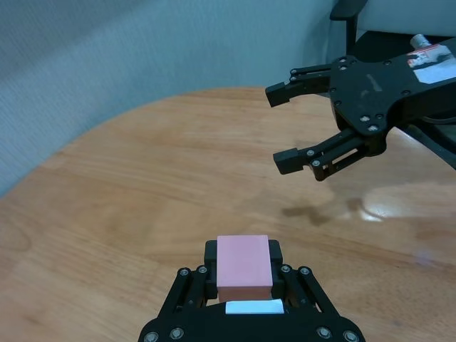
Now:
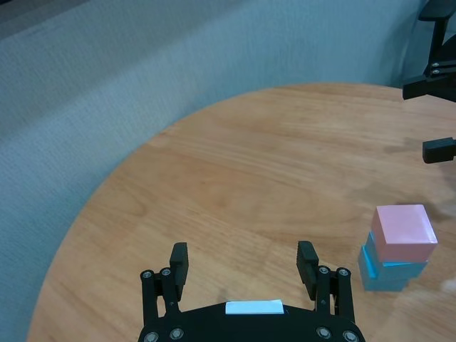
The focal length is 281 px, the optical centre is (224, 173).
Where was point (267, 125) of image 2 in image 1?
[167, 135]
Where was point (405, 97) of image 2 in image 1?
[272, 105]
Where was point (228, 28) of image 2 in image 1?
[123, 35]
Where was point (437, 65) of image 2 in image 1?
[294, 72]
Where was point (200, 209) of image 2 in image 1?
[90, 235]
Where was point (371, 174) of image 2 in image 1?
[262, 181]
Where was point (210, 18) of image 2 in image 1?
[98, 26]
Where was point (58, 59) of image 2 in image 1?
out of view
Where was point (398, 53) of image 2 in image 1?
[319, 50]
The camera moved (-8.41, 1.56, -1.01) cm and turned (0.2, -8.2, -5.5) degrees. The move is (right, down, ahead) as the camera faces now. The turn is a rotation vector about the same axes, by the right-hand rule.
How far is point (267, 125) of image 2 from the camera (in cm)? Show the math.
Match in image 1: (167, 135)
Lens distortion: small
Without the rotation = (167, 135) rotated by (-0.2, 8.2, 5.5) degrees = (212, 133)
Shift in x = 212 − 267 = -55 px
Pixels from centre = 212 − 224 = -12 px
Depth = (focal length × move right − pixels from centre × move ahead) ÷ shift = (281 × (-8.41) − (-12) × (-1.01)) ÷ (-55) = (-2363.21 − 12.12) ÷ (-55) = -2375.33 ÷ (-55) = 43.2 cm
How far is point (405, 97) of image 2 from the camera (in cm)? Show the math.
Match in image 1: (272, 105)
Lens distortion: small
Without the rotation = (272, 105) rotated by (-0.2, 8.2, 5.5) degrees = (321, 111)
Shift in x = 321 − 405 = -84 px
Pixels from centre = 321 − 224 = 97 px
Depth = (focal length × move right − pixels from centre × move ahead) ÷ shift = (281 × (-8.41) − 97 × (-1.01)) ÷ (-84) = (-2363.21 − (-97.97)) ÷ (-84) = -2265.24 ÷ (-84) = 27.0 cm
